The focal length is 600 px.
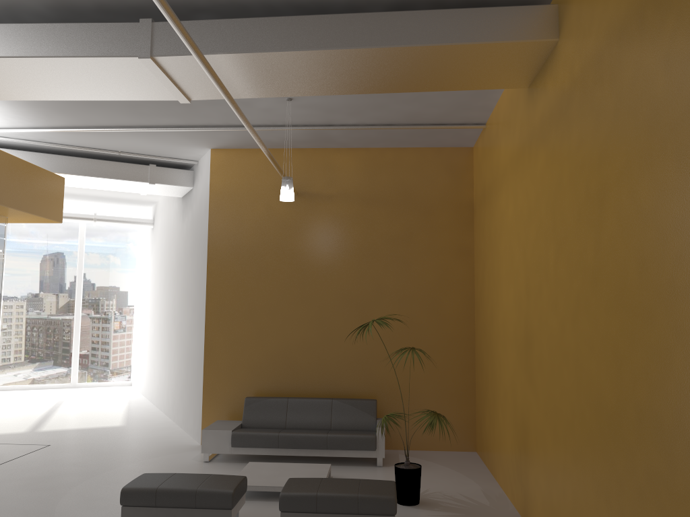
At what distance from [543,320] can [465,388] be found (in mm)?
3888

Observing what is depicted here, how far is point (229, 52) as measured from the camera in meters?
4.81

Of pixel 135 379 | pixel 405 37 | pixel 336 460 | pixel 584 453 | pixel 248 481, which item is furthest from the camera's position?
pixel 135 379

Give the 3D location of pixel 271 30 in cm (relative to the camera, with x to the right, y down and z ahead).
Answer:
(-59, -184, 481)

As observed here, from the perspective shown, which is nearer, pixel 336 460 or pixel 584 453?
pixel 584 453

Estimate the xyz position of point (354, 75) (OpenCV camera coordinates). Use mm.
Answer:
(81, -1619, 5288)

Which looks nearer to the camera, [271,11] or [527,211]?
[271,11]

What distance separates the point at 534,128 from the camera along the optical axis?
5.39 meters

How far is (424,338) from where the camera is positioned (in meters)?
8.81

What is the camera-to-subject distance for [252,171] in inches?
363

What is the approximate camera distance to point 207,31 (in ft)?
15.9

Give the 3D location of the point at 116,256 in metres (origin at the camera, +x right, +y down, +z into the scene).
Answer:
(-6.17, -0.06, 16.16)

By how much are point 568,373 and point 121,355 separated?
552 inches

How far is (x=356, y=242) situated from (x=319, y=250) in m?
0.57

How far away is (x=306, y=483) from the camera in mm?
5395

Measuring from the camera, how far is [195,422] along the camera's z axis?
9.27 metres

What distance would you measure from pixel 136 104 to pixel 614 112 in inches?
227

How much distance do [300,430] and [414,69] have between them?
4.98 m

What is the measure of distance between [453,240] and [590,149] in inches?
197

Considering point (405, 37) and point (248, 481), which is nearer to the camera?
point (405, 37)

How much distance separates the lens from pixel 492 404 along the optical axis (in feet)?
24.1

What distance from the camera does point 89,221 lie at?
13.5 metres

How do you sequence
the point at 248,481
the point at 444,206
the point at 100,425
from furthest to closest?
1. the point at 100,425
2. the point at 444,206
3. the point at 248,481
